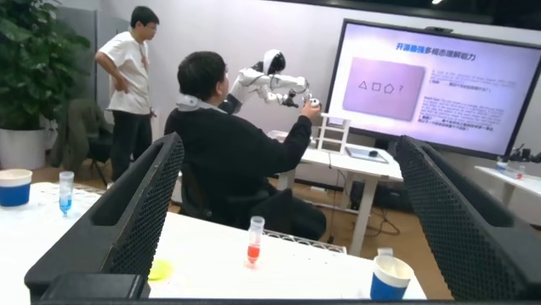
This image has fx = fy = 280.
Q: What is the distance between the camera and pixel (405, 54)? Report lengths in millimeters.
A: I'd estimate 2849 mm.
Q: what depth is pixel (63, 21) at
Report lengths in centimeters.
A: I'd estimate 305.3 cm.
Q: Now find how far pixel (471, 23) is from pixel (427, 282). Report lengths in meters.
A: Looks like 2.606 m.
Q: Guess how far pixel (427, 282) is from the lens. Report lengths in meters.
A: Roughly 1.876 m from the viewpoint.
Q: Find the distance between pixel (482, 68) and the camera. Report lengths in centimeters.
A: Depth: 271.8 cm.
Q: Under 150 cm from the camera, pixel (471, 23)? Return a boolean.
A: False
